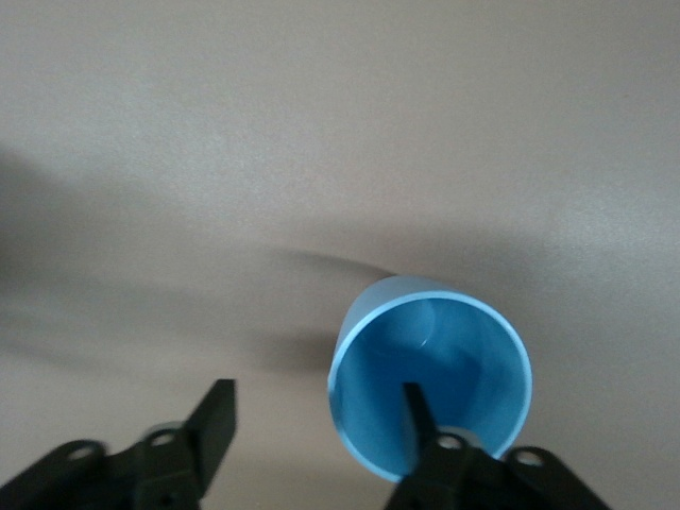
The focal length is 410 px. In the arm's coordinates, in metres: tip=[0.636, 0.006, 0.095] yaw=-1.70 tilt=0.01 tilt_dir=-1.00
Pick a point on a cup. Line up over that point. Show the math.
Cup: pixel (411, 329)
Spot straight below the gripper: (326, 343)
Gap right in the image ≈ 0.055 m
Gap up in the image ≈ 0.008 m
Image right, in the arm's axes = (cos(yaw), sin(yaw)) = (cos(-1.70), sin(-1.70)) = (-0.129, -0.992)
Image up, in the arm's axes = (-sin(yaw), cos(yaw)) = (0.992, -0.129)
Move = gap right * image right + gap up * image up = 0.055 * (-0.129, -0.992) + 0.008 * (0.992, -0.129) = (0.001, -0.056) m
Target = tip + move = (0.636, 0.006) + (0.001, -0.056) = (0.637, -0.050) m
Length of the move = sqrt(0.001^2 + (-0.056)^2) = 0.056 m
Lined up to begin with (within 0.02 m)? 0.056 >= 0.02, so no
